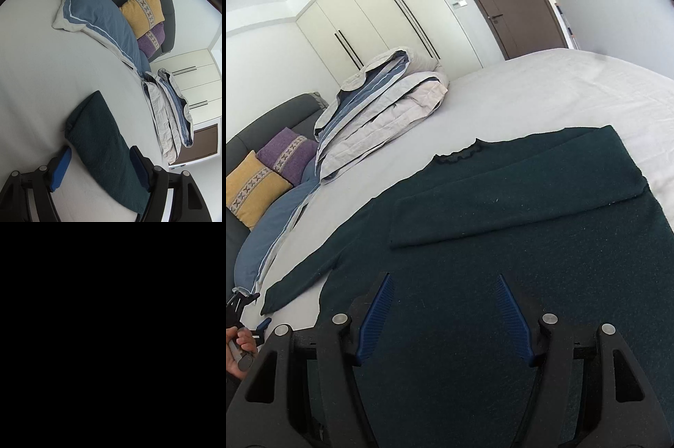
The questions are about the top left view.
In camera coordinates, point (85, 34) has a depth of 23.6 centimeters.
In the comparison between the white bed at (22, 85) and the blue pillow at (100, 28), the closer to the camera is the white bed.
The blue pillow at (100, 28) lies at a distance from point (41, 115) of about 32.7 centimeters.
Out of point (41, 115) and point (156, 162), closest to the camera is point (41, 115).
